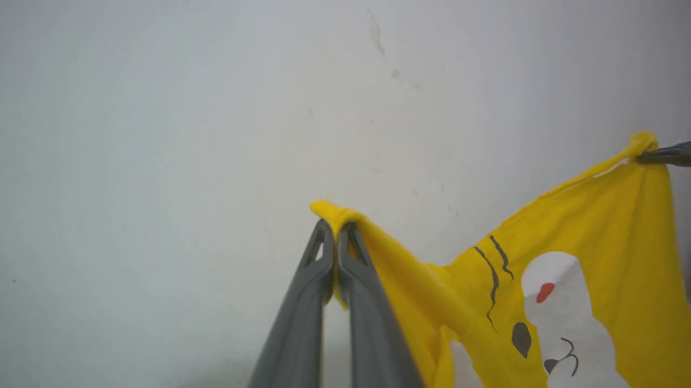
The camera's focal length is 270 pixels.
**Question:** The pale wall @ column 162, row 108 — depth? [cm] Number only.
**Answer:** 48.4

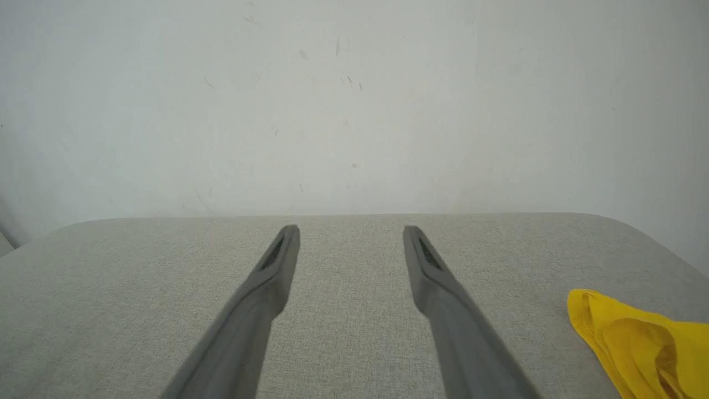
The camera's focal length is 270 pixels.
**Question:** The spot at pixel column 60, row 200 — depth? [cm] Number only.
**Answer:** 75.5

